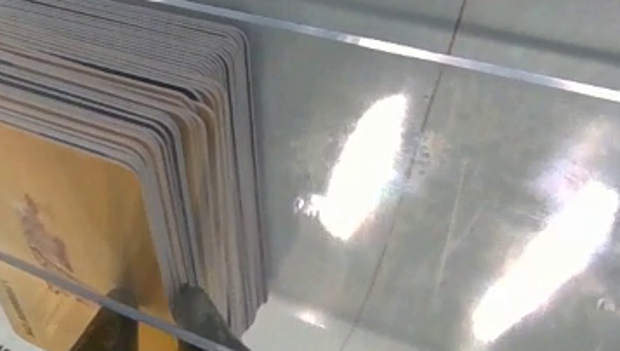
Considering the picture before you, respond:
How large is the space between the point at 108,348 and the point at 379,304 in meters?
0.09

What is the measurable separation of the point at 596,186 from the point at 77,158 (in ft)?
0.28

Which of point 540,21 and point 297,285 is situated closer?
point 540,21

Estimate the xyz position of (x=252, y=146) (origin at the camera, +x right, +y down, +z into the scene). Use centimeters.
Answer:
(-1.2, -0.6, 15.3)

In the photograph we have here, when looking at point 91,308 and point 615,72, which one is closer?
point 615,72

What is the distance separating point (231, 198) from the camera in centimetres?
14.8

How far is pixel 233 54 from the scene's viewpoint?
5.24 inches

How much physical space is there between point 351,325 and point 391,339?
1.0 cm

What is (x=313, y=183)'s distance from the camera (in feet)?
0.52

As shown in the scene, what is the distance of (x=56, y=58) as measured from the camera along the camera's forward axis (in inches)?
4.95

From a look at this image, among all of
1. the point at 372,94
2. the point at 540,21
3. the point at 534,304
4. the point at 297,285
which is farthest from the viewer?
the point at 297,285

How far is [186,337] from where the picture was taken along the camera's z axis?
112 millimetres

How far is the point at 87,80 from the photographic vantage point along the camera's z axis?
4.83 inches

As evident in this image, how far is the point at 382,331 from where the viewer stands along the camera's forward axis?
0.616ft

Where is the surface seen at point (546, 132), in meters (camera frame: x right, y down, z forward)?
(0.036, -0.007, 0.129)

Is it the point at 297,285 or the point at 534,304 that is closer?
the point at 534,304

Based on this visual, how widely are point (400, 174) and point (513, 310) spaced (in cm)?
4.0

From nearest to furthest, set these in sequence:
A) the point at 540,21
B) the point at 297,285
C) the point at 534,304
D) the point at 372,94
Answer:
1. the point at 540,21
2. the point at 372,94
3. the point at 534,304
4. the point at 297,285

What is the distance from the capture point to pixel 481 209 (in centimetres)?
14.6

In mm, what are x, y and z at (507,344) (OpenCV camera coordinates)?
(42, 37, 171)

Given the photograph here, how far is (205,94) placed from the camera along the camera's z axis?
12.4 cm

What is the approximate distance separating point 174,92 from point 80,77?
0.66 inches
